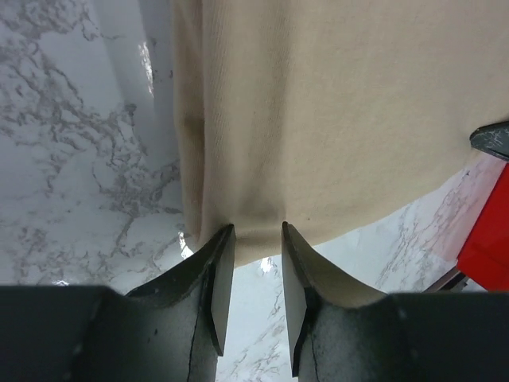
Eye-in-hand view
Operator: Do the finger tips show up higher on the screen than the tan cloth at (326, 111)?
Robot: no
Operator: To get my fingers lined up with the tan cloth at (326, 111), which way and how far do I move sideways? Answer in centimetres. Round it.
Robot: 3 cm right
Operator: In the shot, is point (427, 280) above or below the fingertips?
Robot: below
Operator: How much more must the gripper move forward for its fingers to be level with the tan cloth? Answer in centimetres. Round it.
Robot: 4 cm
